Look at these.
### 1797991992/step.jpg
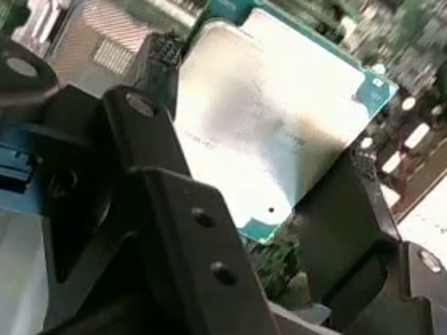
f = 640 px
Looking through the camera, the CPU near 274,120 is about 15.2 cm away.
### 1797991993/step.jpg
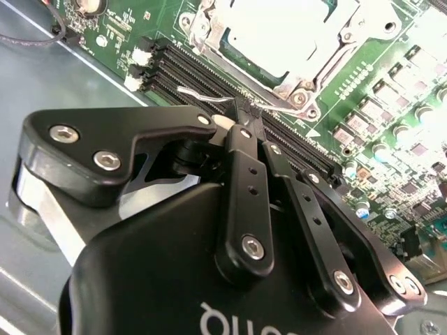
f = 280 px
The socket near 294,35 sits 14.4 cm from the camera.
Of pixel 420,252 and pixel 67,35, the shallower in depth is pixel 420,252.
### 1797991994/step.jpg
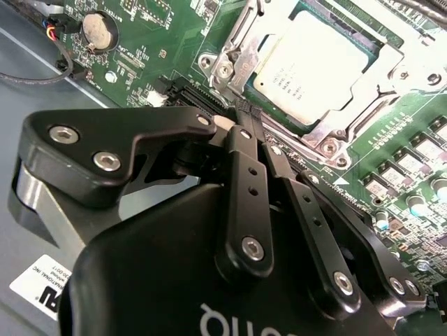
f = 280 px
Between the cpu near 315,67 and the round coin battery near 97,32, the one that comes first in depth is the cpu.
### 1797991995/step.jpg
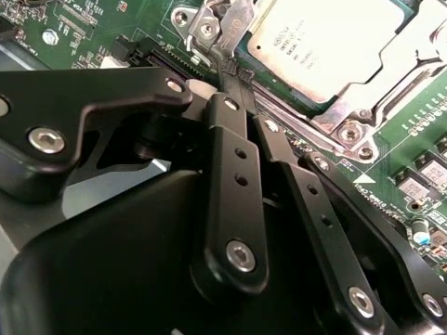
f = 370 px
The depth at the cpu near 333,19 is 12.7 cm.
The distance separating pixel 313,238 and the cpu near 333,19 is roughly 8.1 cm.
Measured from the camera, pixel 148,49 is 15.3 cm away.
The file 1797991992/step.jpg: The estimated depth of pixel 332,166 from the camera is 16.0 cm.
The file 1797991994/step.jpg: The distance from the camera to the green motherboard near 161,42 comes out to 16.1 cm.
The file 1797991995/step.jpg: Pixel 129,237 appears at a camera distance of 6.8 cm.
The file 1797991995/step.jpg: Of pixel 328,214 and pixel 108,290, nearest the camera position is pixel 108,290.
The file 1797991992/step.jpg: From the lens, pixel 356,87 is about 14.9 cm away.
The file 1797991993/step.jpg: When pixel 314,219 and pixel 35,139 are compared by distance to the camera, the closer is pixel 35,139.
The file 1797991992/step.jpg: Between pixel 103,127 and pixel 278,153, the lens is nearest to pixel 103,127.
